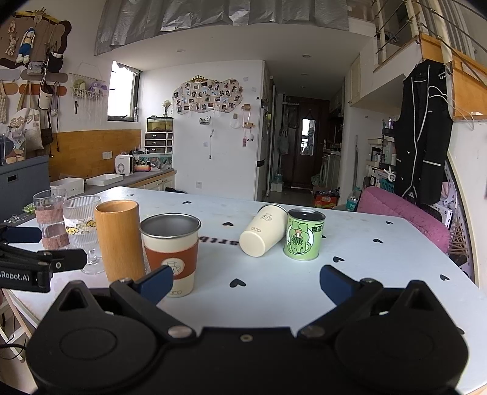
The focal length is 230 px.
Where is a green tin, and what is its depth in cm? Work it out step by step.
Position in the image: (305, 222)
Edges: (285, 231), (321, 236)
Size in pixels = sqrt((321 - 285)**2 + (236 - 231)**2) = 36 px
True size ~ 6.6 cm
Distance = focal length * true size / size in pixels = 230 * 6.6 / 36 = 42.2 cm
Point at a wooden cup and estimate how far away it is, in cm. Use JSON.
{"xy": [117, 218], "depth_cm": 25.7}
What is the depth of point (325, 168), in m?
3.727
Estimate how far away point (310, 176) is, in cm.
442.8
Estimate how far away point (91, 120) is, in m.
1.807
